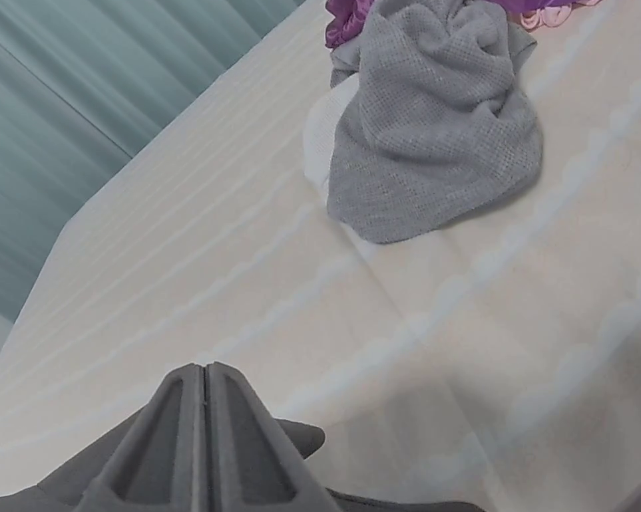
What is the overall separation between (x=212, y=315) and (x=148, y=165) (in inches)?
27.36

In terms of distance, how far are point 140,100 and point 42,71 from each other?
44.6cm

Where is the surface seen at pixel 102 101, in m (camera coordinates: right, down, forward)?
(-0.851, -0.619, 1.100)

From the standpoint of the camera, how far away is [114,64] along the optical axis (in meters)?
1.03

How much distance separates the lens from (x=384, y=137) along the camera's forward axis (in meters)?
0.23

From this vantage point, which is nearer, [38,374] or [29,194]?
[38,374]

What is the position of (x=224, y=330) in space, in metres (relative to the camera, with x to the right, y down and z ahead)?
(-0.083, 0.069, 0.304)

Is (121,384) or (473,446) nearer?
(473,446)

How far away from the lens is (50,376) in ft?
1.40

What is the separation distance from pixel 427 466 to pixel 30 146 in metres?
1.71

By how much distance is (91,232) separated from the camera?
0.78 meters

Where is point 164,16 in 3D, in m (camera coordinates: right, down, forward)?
(-0.526, -0.892, 0.990)

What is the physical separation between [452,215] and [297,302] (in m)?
0.13

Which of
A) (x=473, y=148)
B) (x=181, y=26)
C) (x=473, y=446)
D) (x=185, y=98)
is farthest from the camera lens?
(x=185, y=98)

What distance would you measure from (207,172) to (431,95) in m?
0.41

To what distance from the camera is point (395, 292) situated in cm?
23.9

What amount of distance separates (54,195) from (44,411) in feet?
4.43

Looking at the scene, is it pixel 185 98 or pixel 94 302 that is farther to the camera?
pixel 185 98

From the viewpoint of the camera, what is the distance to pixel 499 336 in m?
0.19

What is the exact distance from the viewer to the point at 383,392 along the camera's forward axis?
205 mm

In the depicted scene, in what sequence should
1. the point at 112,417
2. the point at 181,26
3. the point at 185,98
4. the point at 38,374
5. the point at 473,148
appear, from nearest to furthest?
1. the point at 473,148
2. the point at 112,417
3. the point at 38,374
4. the point at 181,26
5. the point at 185,98

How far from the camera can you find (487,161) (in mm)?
197

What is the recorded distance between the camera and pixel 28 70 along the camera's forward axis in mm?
901
